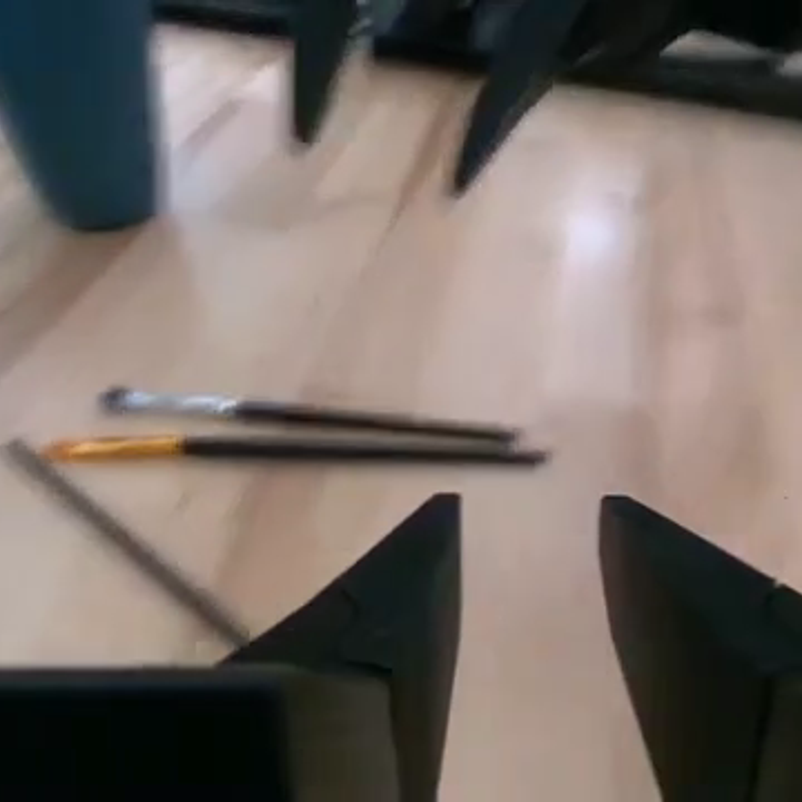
In this image, the depth of the dark blue plastic cup near (59, 52) is roughly 282 mm.
You point straight at the dark blue plastic cup near (59, 52) after moving 173 mm left and 91 mm up.
